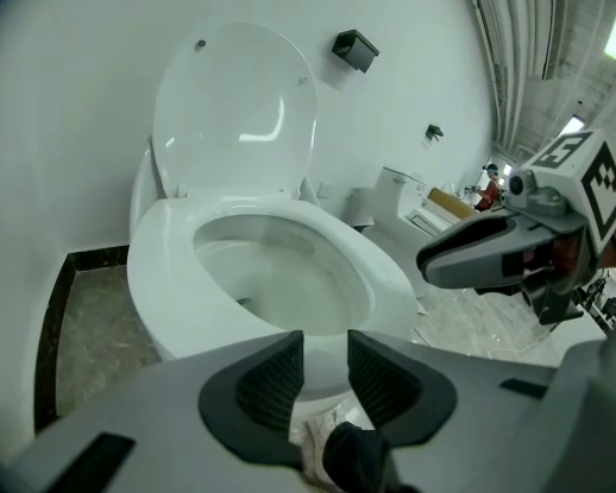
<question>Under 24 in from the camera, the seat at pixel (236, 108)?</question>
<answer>Yes.</answer>
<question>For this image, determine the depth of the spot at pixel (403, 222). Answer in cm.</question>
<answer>Roughly 89.2 cm.</answer>
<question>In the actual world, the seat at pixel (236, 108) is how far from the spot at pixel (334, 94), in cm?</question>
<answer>Approximately 60.6 cm.</answer>
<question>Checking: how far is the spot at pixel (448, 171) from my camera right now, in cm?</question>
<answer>The spot at pixel (448, 171) sits about 189.1 cm away.</answer>
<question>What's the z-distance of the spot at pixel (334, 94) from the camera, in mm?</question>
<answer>678 mm from the camera.</answer>
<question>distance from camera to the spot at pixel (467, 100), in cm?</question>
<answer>116.7 cm from the camera.</answer>
